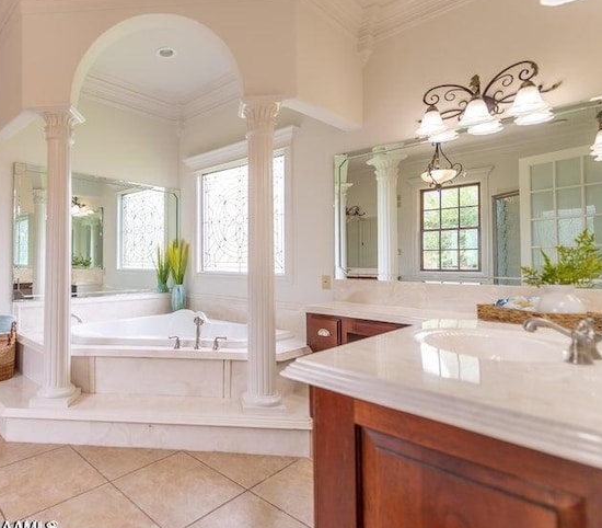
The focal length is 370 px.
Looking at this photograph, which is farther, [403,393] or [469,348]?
[469,348]

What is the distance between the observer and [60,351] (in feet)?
7.01

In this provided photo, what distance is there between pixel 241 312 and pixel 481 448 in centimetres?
289

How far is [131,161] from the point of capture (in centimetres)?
359

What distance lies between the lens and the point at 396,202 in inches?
102

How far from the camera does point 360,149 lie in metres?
2.69

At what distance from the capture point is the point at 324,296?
290 cm

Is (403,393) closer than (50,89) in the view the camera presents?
Yes

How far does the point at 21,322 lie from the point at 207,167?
2.13 meters

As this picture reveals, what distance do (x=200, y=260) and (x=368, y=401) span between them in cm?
326

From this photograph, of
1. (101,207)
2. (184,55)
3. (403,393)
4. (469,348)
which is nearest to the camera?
(403,393)

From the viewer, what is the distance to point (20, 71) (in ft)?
6.78

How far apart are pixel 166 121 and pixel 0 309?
7.73 ft

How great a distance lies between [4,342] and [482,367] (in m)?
3.11

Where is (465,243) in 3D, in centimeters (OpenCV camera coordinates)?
(100, -13, 231)

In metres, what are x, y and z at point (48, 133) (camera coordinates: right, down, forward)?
(-1.52, -0.79, 2.11)

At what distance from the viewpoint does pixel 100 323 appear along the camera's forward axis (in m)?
3.16

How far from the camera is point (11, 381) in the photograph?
2.56 metres

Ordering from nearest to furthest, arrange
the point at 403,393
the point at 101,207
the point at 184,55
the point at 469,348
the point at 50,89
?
the point at 403,393 < the point at 469,348 < the point at 50,89 < the point at 184,55 < the point at 101,207

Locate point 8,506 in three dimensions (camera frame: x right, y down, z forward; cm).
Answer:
(-130, 107, 161)

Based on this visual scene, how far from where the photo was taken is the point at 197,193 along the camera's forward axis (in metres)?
3.82

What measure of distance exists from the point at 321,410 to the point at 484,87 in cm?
218

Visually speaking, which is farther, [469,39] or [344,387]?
[469,39]
